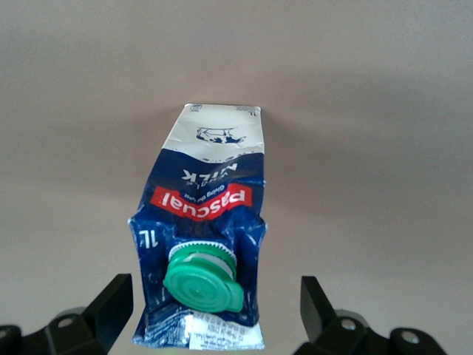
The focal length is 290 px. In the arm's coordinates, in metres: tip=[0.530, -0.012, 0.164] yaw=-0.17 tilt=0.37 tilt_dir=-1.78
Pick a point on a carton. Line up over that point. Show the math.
Carton: pixel (204, 243)
Where the gripper would land: (219, 282)
Gap right in the image ≈ -0.002 m
Gap up in the image ≈ 0.049 m
Image right, in the arm's axes = (cos(yaw), sin(yaw)) = (cos(-0.17), sin(-0.17)) = (0.986, -0.169)
Image up, in the arm's axes = (-sin(yaw), cos(yaw)) = (0.169, 0.986)
Move = gap right * image right + gap up * image up = -0.002 * (0.986, -0.169) + 0.049 * (0.169, 0.986) = (0.006, 0.049) m
New position = tip + move = (0.530, -0.012) + (0.006, 0.049) = (0.536, 0.037) m
Distance to move = sqrt(0.006^2 + 0.049^2) = 0.049 m
Already lined up (within 0.02 m)? 0.049 >= 0.02, so no
